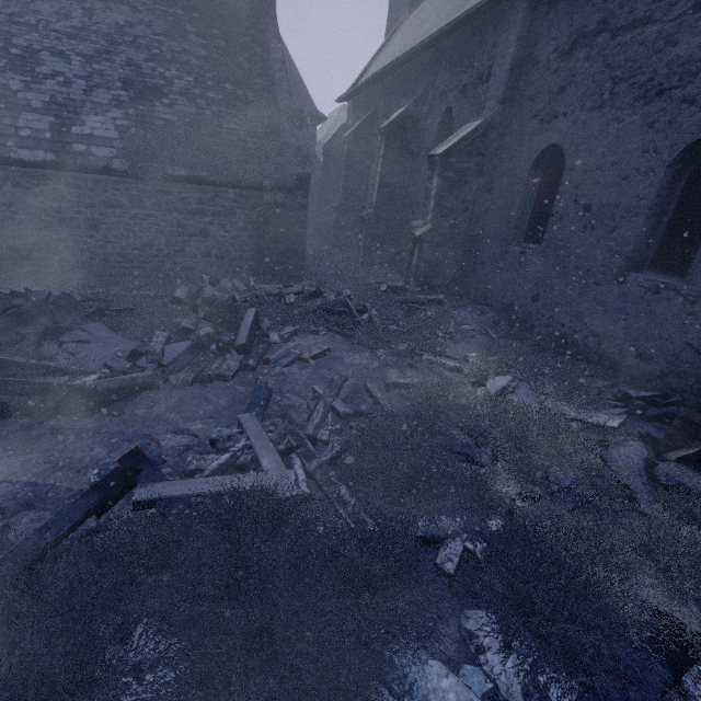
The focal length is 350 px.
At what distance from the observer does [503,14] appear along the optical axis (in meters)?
7.94

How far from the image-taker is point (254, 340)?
694 cm

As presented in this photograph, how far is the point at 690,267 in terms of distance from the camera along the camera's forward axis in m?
5.27

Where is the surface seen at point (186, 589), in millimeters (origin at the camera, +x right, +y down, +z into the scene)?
(-1130, 1651, 2418)

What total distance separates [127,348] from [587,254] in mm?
8112

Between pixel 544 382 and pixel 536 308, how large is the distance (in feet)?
7.79

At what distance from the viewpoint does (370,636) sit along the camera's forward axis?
2.47 metres

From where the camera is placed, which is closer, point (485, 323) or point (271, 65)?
point (485, 323)

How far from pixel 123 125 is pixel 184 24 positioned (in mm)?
4845

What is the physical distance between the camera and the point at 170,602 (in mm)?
2516

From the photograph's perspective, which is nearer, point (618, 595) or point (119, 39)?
point (618, 595)

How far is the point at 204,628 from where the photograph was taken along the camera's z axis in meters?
2.32

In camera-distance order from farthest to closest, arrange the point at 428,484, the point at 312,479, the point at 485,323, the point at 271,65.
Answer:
the point at 271,65 > the point at 485,323 > the point at 312,479 > the point at 428,484

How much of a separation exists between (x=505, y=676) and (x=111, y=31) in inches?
616

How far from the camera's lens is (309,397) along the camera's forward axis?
5367 mm

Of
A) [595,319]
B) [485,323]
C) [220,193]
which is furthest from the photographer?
[220,193]

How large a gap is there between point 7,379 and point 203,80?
1015 cm

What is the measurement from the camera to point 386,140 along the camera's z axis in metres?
11.8

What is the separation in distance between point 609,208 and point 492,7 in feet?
19.5

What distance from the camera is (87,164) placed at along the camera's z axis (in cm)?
823

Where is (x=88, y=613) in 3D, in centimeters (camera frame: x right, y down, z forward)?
(-174, 175, 233)

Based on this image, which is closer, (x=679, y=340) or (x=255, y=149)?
(x=679, y=340)

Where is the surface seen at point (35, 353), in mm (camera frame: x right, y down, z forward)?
(-4468, 39, 4973)
